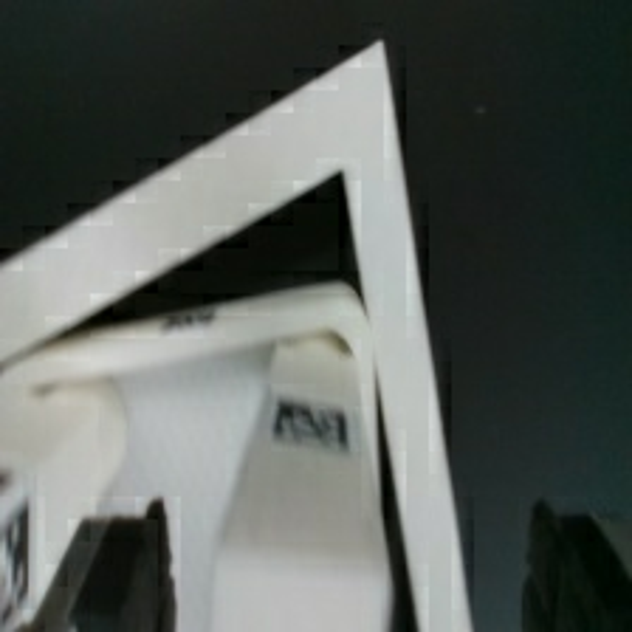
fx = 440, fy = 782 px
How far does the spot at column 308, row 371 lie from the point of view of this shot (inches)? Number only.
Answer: 6.1
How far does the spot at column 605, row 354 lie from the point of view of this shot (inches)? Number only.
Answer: 7.7
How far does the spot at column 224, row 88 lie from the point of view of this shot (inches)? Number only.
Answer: 7.3
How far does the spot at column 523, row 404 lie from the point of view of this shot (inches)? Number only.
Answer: 7.8
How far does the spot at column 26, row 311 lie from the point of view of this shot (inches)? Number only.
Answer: 6.7
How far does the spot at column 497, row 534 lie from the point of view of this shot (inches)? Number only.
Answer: 8.0
